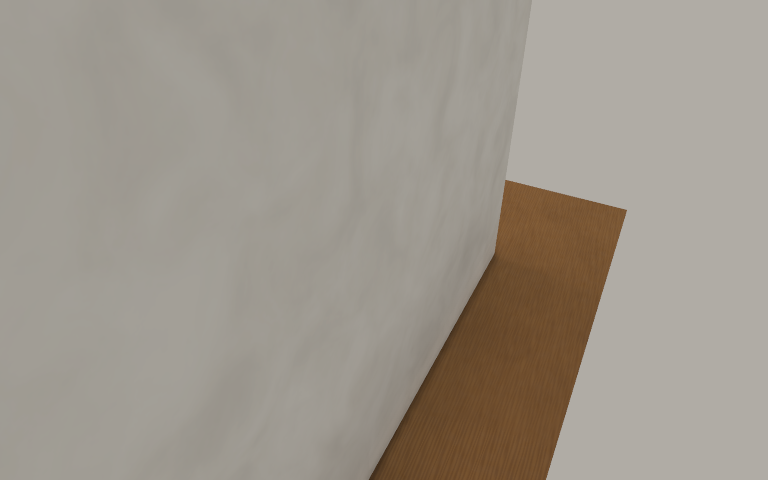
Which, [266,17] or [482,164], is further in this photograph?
[482,164]

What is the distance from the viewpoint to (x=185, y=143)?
93.3 centimetres

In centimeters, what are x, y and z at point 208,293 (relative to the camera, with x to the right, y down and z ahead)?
(-34.0, 10.4, 110.2)

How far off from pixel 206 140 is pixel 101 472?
1.956 ft

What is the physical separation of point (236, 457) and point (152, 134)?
863 mm

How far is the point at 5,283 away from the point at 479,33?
1.86 meters

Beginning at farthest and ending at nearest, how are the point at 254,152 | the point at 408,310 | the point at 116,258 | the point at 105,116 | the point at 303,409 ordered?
the point at 408,310 > the point at 303,409 > the point at 254,152 > the point at 116,258 > the point at 105,116

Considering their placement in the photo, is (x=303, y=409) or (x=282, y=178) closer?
(x=282, y=178)

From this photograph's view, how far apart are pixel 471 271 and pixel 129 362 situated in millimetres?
2465

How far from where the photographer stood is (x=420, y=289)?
2412 mm

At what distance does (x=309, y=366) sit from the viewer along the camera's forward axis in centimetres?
161.8

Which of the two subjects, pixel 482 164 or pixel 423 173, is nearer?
pixel 423 173

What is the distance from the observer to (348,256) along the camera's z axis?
164.7 cm

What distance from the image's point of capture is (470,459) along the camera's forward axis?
259.2 cm

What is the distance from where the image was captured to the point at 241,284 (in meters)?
1.20

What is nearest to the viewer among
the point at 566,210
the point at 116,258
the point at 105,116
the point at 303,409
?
the point at 105,116

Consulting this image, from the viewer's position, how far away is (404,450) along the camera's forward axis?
8.625ft

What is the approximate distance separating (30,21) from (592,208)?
156.05 inches

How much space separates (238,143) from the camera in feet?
3.46

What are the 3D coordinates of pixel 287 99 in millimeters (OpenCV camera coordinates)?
(-196, -286, 1156)

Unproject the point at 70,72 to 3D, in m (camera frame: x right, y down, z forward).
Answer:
(-0.396, -0.212, 0.718)

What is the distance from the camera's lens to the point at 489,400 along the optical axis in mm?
2840

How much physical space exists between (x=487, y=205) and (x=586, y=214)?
1.28 meters
